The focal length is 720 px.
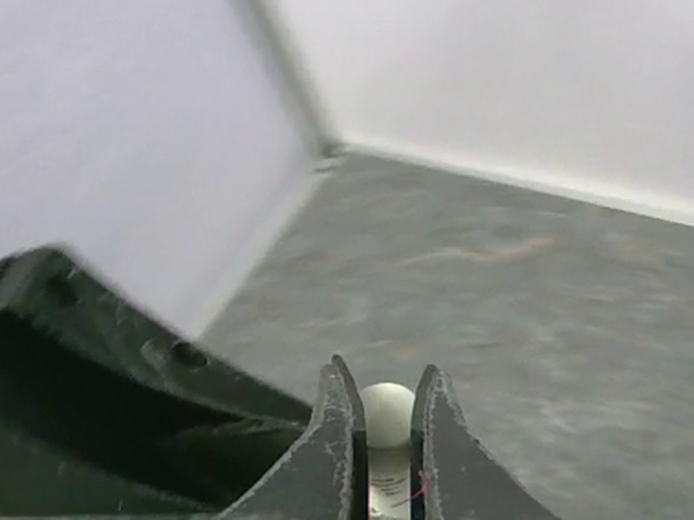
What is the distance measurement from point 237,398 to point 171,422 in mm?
18

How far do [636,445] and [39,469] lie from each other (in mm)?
601

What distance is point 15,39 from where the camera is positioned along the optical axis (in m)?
0.726

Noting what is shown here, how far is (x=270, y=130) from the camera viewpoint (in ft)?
3.379

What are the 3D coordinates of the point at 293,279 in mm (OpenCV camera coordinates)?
(-66, 25, 923)

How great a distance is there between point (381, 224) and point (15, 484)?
799 mm

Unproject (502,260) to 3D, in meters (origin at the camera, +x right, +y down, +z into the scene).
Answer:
(0.181, 0.001, 0.823)

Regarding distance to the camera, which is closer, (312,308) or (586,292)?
(586,292)

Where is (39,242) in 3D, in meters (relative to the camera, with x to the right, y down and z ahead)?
(-0.329, -0.018, 0.797)

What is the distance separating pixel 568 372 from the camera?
704 mm

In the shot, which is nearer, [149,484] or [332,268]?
[149,484]

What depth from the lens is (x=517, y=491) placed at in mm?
83

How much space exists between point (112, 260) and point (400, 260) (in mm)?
343

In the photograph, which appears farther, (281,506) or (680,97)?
(680,97)

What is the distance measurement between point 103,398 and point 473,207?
2.467 ft

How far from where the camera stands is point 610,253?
2.542 feet

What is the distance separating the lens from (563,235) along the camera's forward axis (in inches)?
32.06

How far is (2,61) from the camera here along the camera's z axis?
0.721 metres

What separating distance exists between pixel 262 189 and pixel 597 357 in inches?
21.06

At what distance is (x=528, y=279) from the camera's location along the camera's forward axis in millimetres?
793

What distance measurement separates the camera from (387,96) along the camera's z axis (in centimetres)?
94.1

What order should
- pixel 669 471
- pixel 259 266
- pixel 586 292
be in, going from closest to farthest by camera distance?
1. pixel 669 471
2. pixel 586 292
3. pixel 259 266

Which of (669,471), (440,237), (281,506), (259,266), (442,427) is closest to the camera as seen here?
(281,506)
